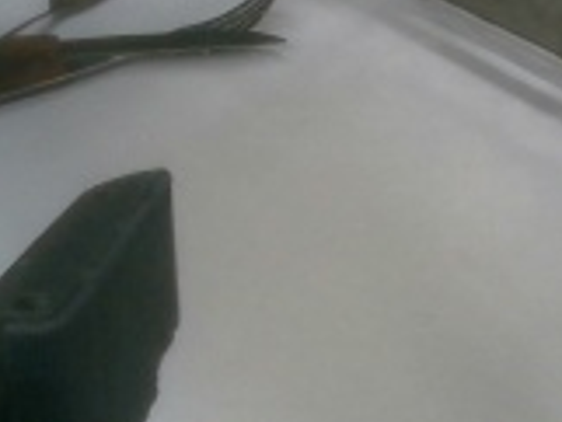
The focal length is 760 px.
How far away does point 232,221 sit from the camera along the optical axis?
25.7cm

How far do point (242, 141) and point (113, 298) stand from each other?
0.20m

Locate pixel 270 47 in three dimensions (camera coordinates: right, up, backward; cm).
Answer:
(-0.4, 6.8, -31.4)

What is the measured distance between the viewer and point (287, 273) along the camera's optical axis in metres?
0.24

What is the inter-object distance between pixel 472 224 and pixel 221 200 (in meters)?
0.09

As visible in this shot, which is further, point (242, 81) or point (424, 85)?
point (242, 81)

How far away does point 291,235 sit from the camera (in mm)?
247

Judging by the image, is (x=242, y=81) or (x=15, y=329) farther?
(x=242, y=81)

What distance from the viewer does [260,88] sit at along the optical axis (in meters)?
0.30

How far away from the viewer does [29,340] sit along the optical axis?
67mm

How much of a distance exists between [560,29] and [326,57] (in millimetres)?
91

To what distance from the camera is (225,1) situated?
344 mm

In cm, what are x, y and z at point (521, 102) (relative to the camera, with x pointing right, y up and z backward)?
(8.5, 3.8, -26.0)

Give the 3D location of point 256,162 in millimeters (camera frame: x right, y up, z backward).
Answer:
(-8, 18, -273)

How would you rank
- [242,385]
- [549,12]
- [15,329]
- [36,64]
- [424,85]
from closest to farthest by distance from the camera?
[15,329], [242,385], [549,12], [424,85], [36,64]

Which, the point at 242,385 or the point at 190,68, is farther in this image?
the point at 190,68

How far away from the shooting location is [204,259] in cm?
25.0

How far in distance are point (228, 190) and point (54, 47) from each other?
0.12 metres

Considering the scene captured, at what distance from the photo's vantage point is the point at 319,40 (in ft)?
1.01

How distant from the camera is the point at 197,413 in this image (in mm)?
215

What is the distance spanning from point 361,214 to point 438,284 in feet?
0.12

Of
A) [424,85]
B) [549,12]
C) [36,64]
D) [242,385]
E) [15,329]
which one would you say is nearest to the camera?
[15,329]

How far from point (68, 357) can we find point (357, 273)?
168mm
